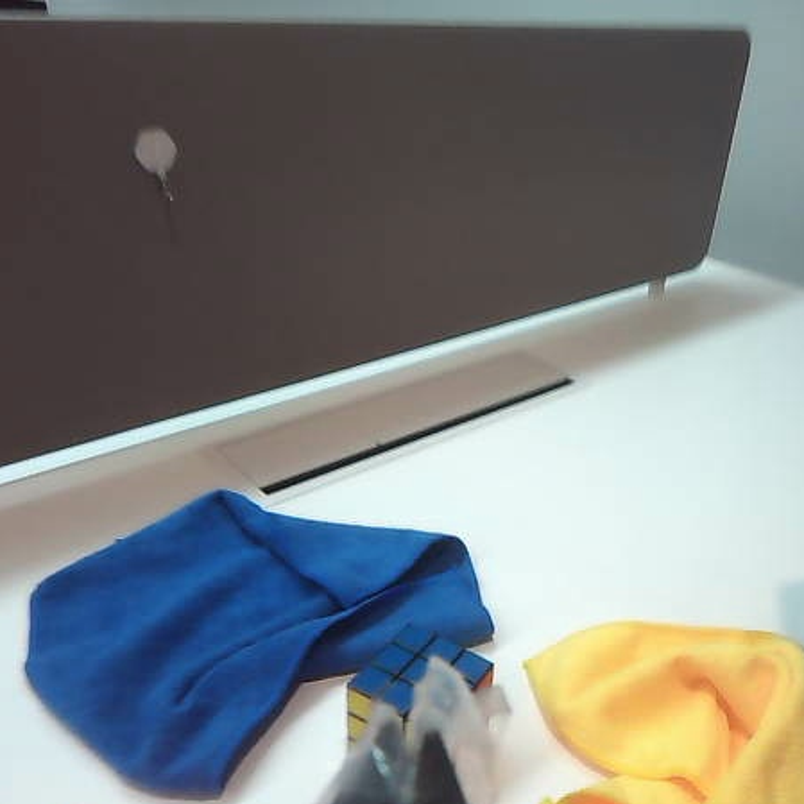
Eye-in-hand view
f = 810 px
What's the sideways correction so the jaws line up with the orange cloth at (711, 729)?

Approximately 13.2 centimeters right.

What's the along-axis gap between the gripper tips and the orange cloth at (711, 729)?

I'd say 25.2 centimeters.

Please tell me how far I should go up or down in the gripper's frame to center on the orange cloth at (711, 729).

Shift 28.4 centimeters down.

